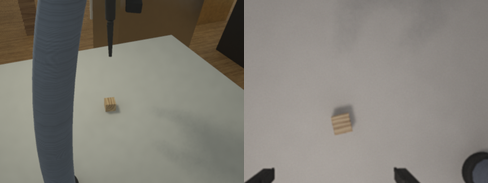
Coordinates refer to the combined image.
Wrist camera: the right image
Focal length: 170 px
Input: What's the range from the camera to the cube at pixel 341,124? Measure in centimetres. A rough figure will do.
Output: 34 cm
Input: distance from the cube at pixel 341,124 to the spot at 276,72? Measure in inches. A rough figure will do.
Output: 8 in
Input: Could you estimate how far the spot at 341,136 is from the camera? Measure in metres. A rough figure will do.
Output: 0.37 m
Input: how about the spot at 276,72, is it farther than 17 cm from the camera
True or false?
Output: true
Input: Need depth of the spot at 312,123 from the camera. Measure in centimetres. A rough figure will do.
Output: 36 cm
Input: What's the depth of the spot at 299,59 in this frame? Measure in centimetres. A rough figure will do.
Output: 37 cm
